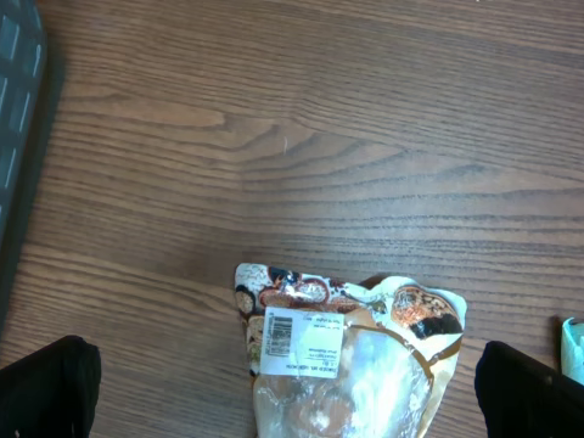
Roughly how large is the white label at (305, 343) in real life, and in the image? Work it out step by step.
Actual size ≈ 4.7 cm
Edge pixels: (263, 340), (341, 347)
Apparent size = sqrt((341 - 263)^2 + (347 - 340)^2) = 78 px
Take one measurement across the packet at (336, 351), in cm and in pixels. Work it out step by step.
Actual size ≈ 13.6 cm
Edge pixels: (247, 351), (458, 351)
Apparent size = 458 - 247 = 211 px
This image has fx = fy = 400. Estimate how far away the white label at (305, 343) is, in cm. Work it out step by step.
Distance = focal length * actual size / apparent size = 400 * 4.7 / 78 = 24.1 cm
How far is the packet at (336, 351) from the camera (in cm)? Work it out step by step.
Distance = focal length * actual size / apparent size = 400 * 13.6 / 211 = 25.8 cm
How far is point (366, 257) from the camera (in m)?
0.273
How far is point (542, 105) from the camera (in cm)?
27.4
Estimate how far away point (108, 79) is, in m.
0.290
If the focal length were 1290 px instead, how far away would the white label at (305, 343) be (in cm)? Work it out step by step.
Distance = focal length * actual size / apparent size = 1290 * 4.7 / 78 = 77.7 cm
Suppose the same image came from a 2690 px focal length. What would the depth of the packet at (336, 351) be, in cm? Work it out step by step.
Distance = focal length * actual size / apparent size = 2690 * 13.6 / 211 = 173.4 cm
